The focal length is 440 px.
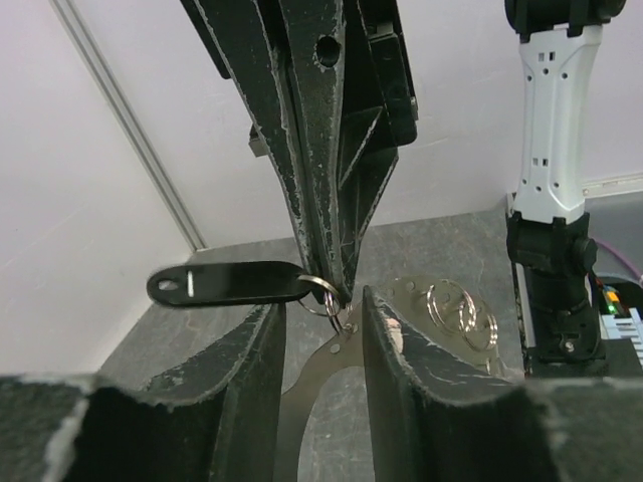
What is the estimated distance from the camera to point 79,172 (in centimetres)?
83.2

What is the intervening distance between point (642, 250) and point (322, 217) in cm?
63.5

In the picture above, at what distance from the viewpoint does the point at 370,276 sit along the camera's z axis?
0.75 meters

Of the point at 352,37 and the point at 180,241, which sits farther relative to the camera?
the point at 180,241

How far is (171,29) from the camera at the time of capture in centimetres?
80.7

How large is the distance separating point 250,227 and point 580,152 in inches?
28.98

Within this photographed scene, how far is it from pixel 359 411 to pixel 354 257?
1.400ft

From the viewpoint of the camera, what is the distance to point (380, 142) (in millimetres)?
185

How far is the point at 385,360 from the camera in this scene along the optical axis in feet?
0.30

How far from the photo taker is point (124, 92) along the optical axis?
2.991 ft

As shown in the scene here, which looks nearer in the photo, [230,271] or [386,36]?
[230,271]

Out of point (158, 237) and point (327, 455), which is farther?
point (158, 237)

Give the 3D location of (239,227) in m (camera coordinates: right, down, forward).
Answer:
(-0.195, -0.032, 1.041)

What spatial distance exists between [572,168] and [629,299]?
0.22 meters

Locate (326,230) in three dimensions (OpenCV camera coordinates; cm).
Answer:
(0.2, -0.3, 14.1)

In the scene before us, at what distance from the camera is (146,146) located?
37.88 inches

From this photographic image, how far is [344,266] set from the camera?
145mm

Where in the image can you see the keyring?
(257, 282)
